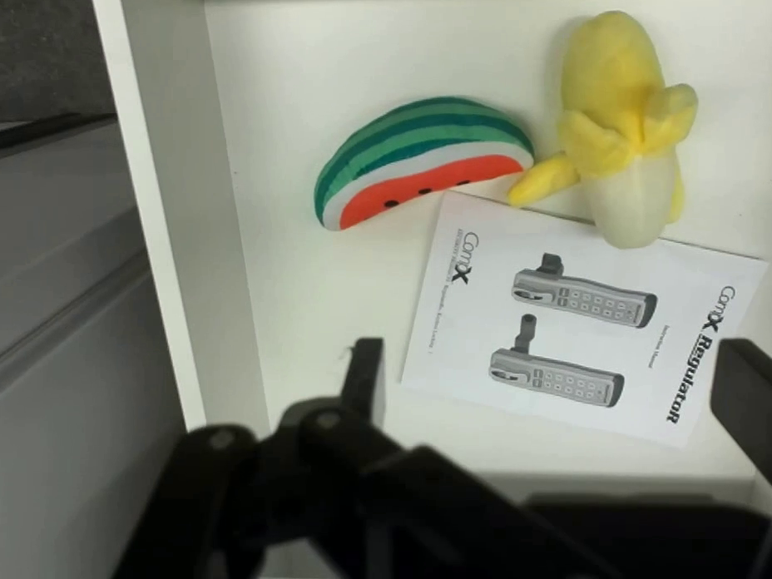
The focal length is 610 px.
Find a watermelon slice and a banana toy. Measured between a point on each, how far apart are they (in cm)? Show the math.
Watermelon slice: at (427, 158), depth: about 33.0 cm
Banana toy: at (616, 130), depth: about 31.8 cm
Difference in the image plane: about 10.0 cm
Depth difference = 33.0 - 31.8 = 1.2 cm
Straight-line distance = sqrt(difference in the image plane^2 + depth difference^2) = sqrt(10.0^2 + 1.2^2) = 10.1 cm
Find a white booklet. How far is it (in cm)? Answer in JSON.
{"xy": [584, 321], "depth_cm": 41.8}
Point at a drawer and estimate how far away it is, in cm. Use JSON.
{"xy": [326, 312], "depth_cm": 43.2}
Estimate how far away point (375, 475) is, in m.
0.09
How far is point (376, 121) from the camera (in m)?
0.36
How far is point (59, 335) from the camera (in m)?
0.41
